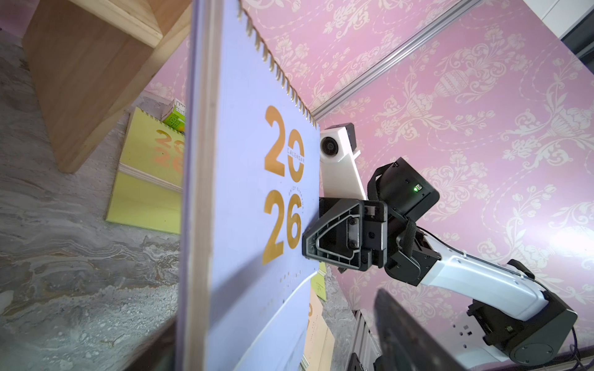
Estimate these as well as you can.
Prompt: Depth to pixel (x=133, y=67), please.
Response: The depth of pixel (x=133, y=67) is 196 millimetres.

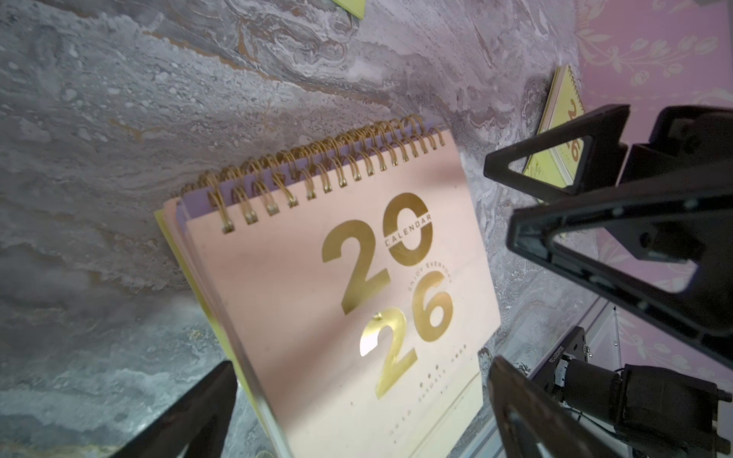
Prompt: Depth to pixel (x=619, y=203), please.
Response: The depth of pixel (x=619, y=203) is 83 millimetres.

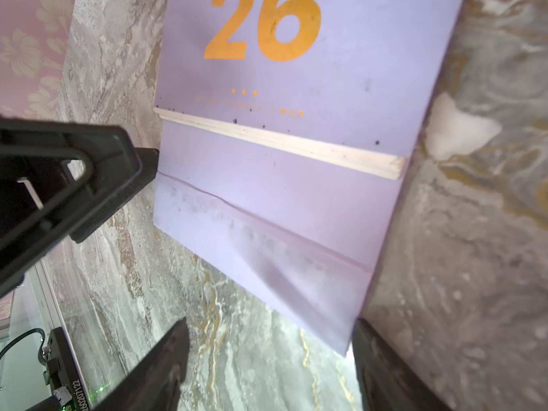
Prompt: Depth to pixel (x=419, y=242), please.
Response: The depth of pixel (x=419, y=242) is 88 millimetres.

